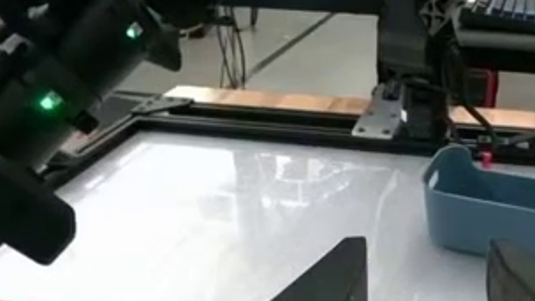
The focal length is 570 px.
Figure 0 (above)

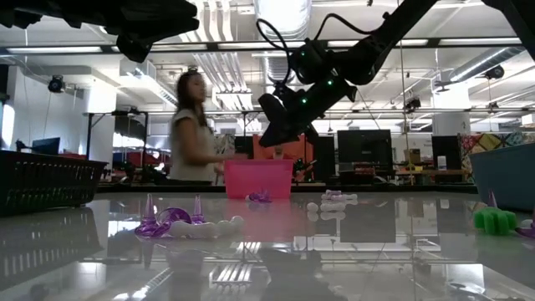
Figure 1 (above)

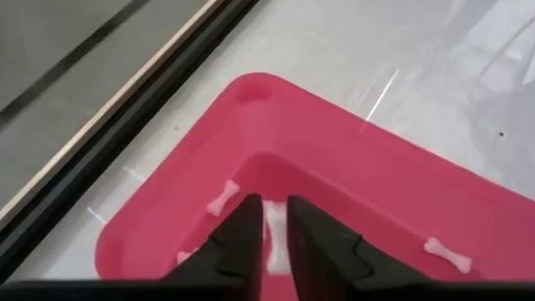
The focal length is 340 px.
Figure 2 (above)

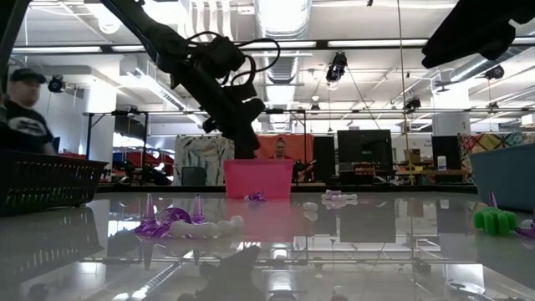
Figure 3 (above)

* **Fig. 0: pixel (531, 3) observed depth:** 97.8cm
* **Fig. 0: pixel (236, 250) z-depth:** 50.8cm
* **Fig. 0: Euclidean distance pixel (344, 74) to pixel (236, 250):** 297.3cm
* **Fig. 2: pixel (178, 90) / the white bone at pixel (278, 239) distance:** 13.7cm
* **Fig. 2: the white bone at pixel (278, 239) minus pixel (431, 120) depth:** -4.4cm
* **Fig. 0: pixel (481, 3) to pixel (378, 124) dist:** 43.4cm
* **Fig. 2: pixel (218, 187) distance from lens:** 21.0cm
